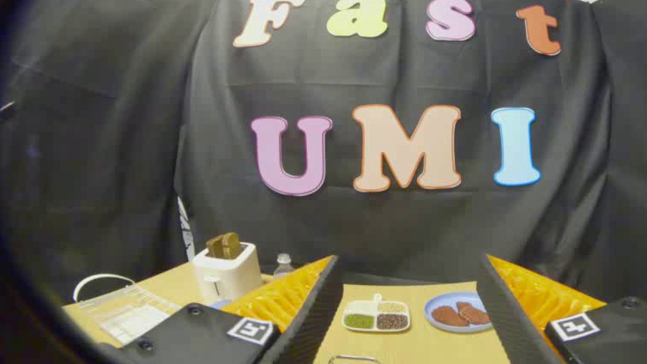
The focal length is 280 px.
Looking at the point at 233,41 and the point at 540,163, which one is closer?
the point at 540,163

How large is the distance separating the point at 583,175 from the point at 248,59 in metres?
1.385

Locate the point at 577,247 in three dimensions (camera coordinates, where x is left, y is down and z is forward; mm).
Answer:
(-853, 315, 666)

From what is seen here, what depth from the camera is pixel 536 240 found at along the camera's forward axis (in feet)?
2.383

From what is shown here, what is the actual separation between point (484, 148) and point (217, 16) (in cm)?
135.0

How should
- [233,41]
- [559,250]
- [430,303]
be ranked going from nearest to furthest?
[430,303] < [559,250] < [233,41]

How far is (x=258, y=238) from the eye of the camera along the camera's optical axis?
102.3 centimetres

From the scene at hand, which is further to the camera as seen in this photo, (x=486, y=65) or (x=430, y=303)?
(x=486, y=65)

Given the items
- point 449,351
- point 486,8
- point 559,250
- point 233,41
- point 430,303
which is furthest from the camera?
point 233,41

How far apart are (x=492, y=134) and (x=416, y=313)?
685 mm

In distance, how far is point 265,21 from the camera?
3.391ft

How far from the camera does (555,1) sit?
658 mm

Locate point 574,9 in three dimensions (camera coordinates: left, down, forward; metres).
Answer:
(-1.019, -0.866, 0.613)

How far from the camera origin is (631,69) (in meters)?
0.444

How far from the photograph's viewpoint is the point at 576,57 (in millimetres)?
650

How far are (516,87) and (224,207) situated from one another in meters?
1.204

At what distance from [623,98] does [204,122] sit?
1.634 meters

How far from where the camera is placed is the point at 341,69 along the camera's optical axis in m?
0.933

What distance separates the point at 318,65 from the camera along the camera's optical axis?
3.136 feet

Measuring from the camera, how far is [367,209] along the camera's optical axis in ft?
2.987

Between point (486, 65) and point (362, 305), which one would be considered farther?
point (486, 65)

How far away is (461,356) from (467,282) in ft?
1.228

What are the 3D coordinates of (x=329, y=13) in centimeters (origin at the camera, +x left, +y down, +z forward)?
(3.4, -76.8, 95.5)
